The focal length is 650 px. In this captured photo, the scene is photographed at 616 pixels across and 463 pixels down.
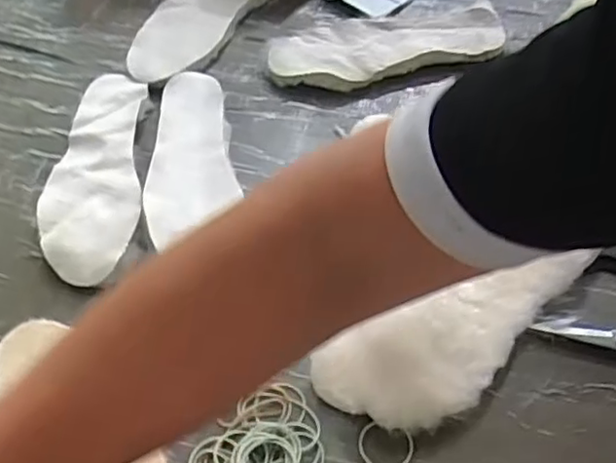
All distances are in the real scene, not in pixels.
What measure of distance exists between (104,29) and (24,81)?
11.6 cm

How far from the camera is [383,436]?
0.48m

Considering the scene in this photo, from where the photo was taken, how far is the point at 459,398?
494 millimetres

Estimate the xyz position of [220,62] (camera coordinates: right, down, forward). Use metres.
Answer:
(-0.100, -0.192, 0.742)

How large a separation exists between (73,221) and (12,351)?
5.22 inches

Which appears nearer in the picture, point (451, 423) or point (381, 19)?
point (451, 423)

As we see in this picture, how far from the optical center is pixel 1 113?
69.8 centimetres

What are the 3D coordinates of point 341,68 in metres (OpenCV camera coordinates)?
(0.036, -0.176, 0.709)

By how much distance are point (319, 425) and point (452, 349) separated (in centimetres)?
12.0

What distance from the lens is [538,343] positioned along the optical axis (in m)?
0.53

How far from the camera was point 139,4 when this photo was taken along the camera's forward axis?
81.7cm

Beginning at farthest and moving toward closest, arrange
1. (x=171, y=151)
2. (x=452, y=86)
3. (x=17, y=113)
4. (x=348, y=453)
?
(x=17, y=113) > (x=171, y=151) > (x=348, y=453) > (x=452, y=86)

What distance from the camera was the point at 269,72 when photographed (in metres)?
0.72

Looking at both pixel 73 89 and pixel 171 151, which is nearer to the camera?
pixel 171 151

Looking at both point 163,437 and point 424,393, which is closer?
point 163,437

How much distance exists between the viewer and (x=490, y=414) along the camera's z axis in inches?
19.58

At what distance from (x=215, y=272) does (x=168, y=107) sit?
0.41 metres

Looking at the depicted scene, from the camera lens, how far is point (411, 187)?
257 mm

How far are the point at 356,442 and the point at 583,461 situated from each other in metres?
0.17

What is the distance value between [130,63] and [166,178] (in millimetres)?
188

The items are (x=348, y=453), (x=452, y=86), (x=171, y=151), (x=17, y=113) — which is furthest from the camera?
(x=17, y=113)

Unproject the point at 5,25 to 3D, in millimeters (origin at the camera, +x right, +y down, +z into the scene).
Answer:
(-363, -246, 780)

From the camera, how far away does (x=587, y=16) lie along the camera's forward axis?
0.25 meters
